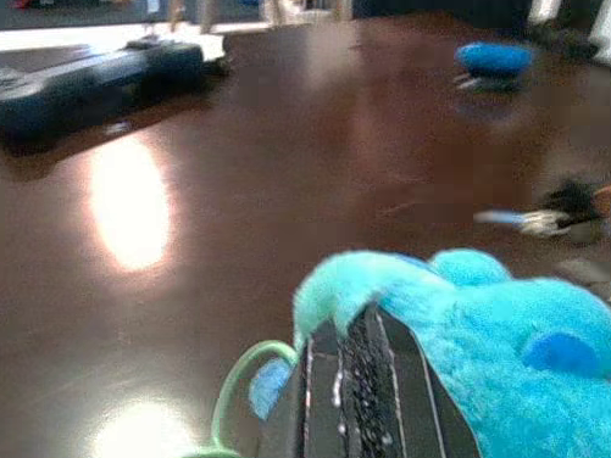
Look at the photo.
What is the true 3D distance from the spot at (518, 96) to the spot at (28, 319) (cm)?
44.6
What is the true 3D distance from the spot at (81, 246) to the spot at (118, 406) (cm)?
11.0
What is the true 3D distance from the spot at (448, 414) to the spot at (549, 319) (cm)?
4.8
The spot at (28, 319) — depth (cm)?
21.0
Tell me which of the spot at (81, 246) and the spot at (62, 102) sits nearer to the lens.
spot at (81, 246)
